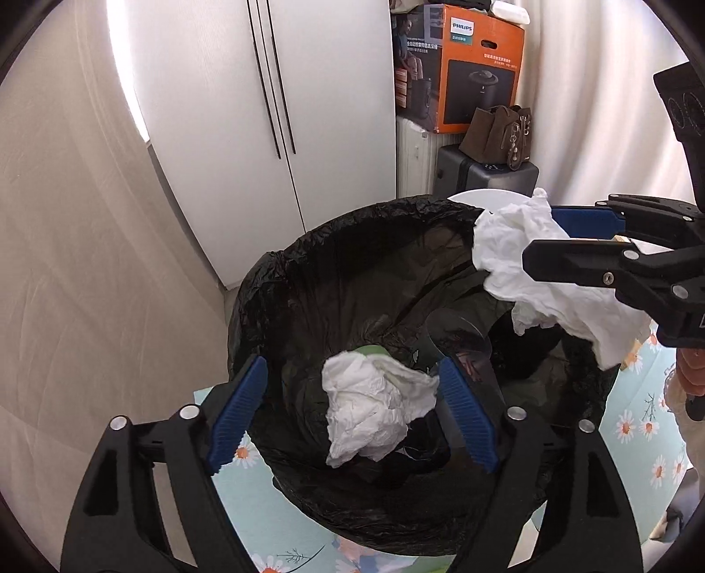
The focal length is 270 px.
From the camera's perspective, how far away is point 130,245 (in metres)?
0.522

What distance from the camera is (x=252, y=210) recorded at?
3.671ft

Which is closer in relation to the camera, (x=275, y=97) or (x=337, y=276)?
(x=337, y=276)

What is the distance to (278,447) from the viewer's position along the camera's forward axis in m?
0.116

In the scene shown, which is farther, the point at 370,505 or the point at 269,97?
the point at 269,97

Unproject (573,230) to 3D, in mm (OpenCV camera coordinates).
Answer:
(124, -31, 113)

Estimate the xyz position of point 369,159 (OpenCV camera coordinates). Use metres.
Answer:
(0.076, -0.578, 1.146)

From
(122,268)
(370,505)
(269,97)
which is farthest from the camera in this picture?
(269,97)

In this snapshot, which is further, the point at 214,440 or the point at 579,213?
the point at 579,213

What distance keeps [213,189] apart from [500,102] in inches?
49.05

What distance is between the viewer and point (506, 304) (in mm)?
223

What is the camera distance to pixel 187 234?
40.69 inches

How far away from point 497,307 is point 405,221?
121 mm

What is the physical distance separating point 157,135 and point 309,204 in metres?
0.755

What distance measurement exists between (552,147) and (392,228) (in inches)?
42.04

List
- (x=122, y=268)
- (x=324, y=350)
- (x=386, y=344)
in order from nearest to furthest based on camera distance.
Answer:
(x=324, y=350), (x=386, y=344), (x=122, y=268)

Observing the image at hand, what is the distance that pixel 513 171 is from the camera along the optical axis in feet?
2.658

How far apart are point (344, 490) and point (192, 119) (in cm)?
110.3

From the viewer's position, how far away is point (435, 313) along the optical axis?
0.931ft

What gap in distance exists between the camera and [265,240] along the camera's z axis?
4.145 ft

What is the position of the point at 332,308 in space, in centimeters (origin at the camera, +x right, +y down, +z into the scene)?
(-1.9, 2.1, 26.1)

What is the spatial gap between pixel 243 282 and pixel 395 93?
3.940 ft

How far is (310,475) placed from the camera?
11.0cm
